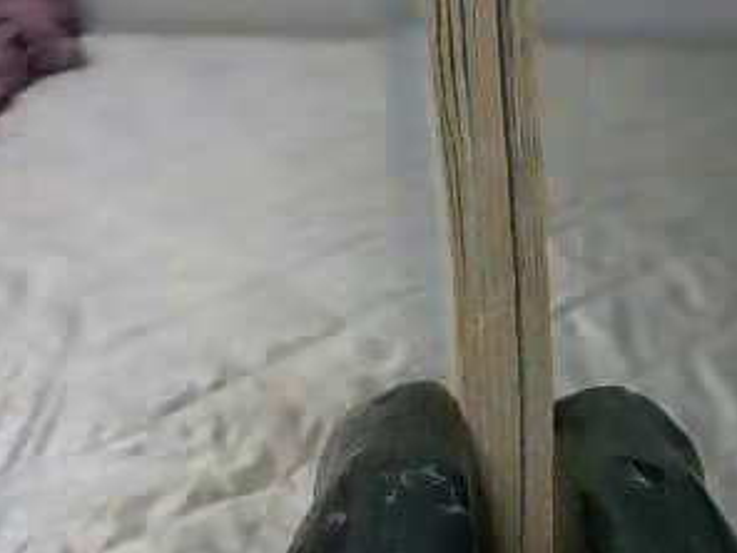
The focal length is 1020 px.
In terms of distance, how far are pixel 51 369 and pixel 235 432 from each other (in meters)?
0.156

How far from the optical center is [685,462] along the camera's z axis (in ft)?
0.241

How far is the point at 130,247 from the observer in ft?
2.870

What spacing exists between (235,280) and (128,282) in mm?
86

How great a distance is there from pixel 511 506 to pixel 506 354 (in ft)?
0.037

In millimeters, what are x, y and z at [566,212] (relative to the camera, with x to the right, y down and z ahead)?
(179, -57, 914)

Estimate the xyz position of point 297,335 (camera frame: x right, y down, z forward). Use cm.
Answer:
(-5.2, 4.4, 74.9)

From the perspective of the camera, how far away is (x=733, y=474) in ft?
1.974

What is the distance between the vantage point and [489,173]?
0.078m

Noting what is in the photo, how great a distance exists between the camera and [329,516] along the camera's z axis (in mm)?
69

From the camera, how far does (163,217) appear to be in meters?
0.919

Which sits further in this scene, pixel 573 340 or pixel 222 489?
pixel 573 340

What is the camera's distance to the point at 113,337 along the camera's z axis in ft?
2.481

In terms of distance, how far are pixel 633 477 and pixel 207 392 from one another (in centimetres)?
63.8

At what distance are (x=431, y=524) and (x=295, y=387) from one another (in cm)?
63.3

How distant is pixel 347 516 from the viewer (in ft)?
0.220

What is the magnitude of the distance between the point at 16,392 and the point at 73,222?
255 mm

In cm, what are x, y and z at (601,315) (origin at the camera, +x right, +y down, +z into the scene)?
(17.8, 3.0, 76.4)

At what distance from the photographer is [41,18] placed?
1.241 metres
